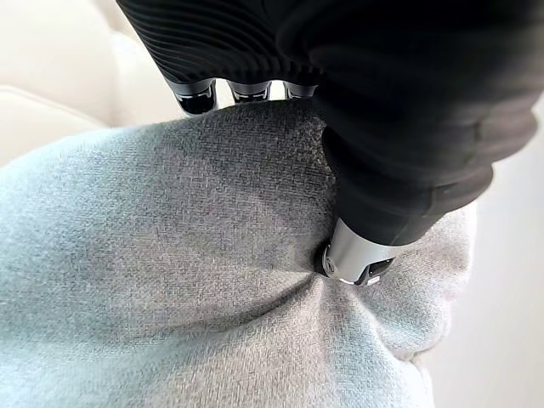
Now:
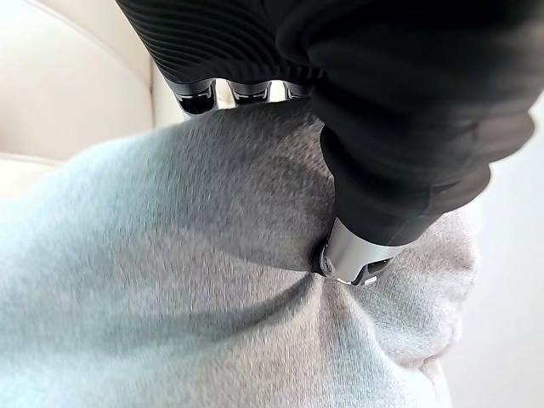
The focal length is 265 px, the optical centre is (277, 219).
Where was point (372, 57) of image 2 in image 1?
on the gripper
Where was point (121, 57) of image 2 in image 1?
hidden
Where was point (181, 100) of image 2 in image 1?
on the gripper
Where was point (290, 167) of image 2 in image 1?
moved
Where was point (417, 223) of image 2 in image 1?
on the gripper
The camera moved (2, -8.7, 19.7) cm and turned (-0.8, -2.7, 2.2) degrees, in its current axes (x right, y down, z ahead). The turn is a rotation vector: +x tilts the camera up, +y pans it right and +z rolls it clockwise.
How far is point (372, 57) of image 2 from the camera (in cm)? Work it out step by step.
In image 1: it moves with the camera, so can't triangulate
Depth ≈ 4.5 cm
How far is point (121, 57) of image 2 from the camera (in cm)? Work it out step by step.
In image 1: hidden, so can't triangulate
Depth ≈ 44.1 cm
